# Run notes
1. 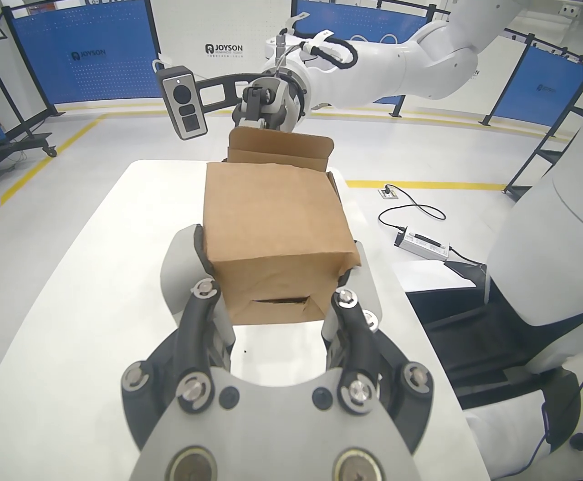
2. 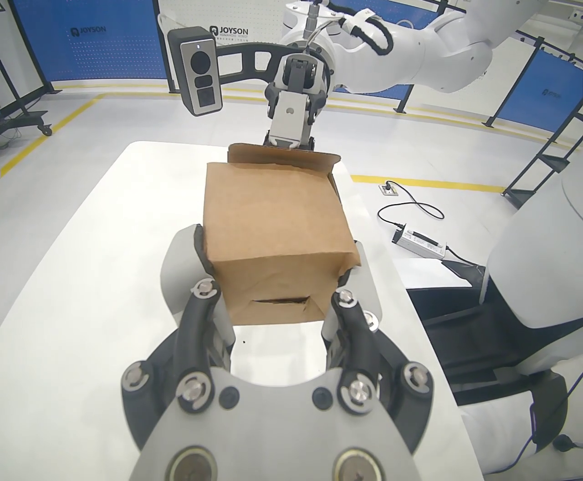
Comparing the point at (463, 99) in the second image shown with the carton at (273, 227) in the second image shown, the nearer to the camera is the carton at (273, 227) in the second image shown.
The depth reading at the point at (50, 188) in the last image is 4 feet.
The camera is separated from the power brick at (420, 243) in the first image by 4 feet.
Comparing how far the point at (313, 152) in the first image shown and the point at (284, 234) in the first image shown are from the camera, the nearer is the point at (284, 234) in the first image shown.
